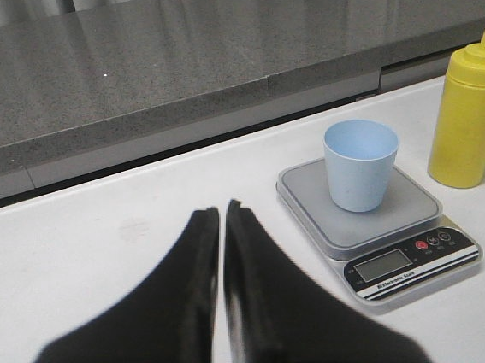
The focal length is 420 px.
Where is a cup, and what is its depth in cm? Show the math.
Pixel: (360, 147)
Edge pixels: (360, 120), (360, 211)
Size in the image = 211 − 120 = 91 px
Actual size ≈ 10.0 cm
Distance from the camera = focal length × actual size / size in the image = 420 × 10.0 / 91 = 46.2 cm
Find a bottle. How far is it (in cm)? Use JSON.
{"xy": [463, 137], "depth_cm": 49.2}
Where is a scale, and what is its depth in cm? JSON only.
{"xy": [387, 251], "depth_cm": 43.8}
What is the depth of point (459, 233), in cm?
44.7
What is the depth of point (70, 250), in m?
0.518
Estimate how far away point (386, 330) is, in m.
0.061
